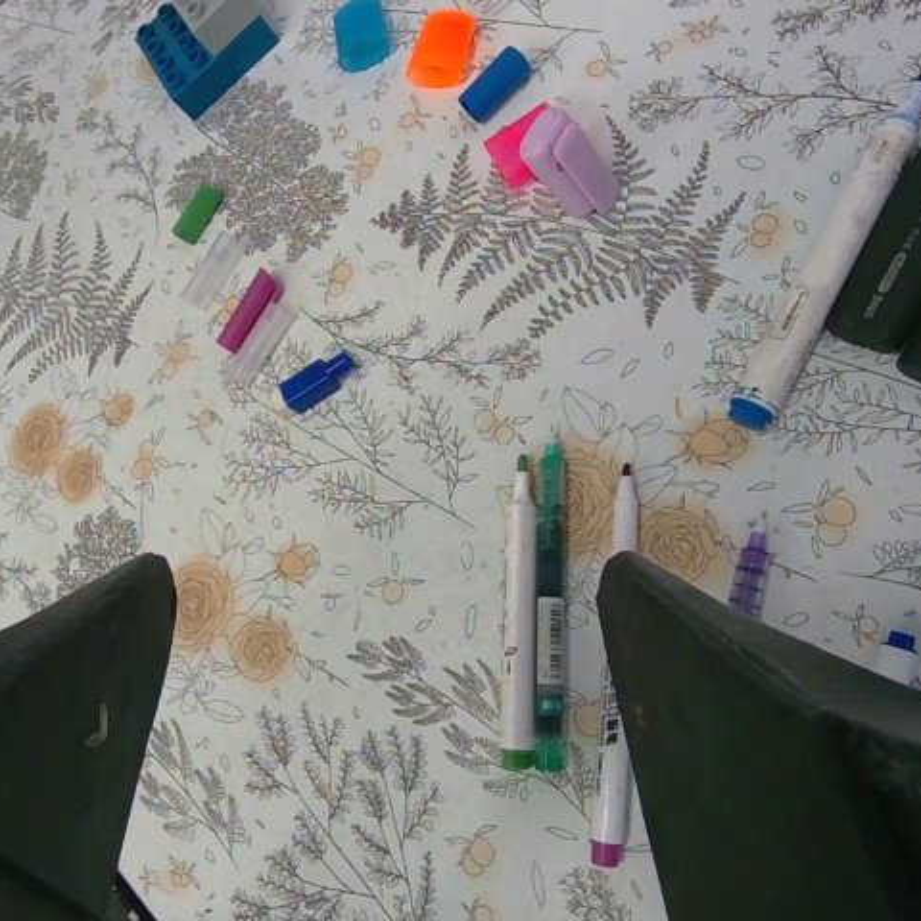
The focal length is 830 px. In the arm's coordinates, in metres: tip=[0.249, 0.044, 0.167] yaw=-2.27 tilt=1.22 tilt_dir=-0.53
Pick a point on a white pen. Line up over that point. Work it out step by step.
White pen: pixel (785, 346)
Going straight down, the gripper lands at: (592, 649)
Error right in the image ≈ 0.076 m
Error up in the image ≈ 0.094 m
Image right, in the arm's axes = (cos(yaw), sin(yaw)) = (cos(-2.27), sin(-2.27)) = (-0.644, -0.765)
Image up, in the arm's axes = (-sin(yaw), cos(yaw)) = (0.765, -0.644)
Move = error right × image right + error up × image up = 0.076 × (-0.644, -0.765) + 0.094 × (0.765, -0.644) = (0.023, -0.119) m
Goal = tip + move = (0.249, 0.044) + (0.023, -0.119) = (0.272, -0.075) m
Length of the move = √(0.023² + (-0.119)²) = 0.121 m
Lined up already (within 0.02 m)? 0.121 ≥ 0.02, so no
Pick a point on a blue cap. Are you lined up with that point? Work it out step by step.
Blue cap: pixel (509, 71)
Going straight down, the gripper lands at: (592, 649)
Error right in the image ≈ -0.012 m
Error up in the image ≈ 0.243 m
Image right, in the arm's axes = (cos(yaw), sin(yaw)) = (cos(-2.27), sin(-2.27)) = (-0.644, -0.765)
Image up, in the arm's axes = (-sin(yaw), cos(yaw)) = (0.765, -0.644)
Move = error right × image right + error up × image up = -0.012 × (-0.644, -0.765) + 0.243 × (0.765, -0.644) = (0.194, -0.147) m
Goal = tip + move = (0.249, 0.044) + (0.194, -0.147) = (0.443, -0.103) m
Length of the move = √(0.194² + (-0.147)²) = 0.243 m
Lined up (within 0.02 m)? 0.243 ≥ 0.02, so no
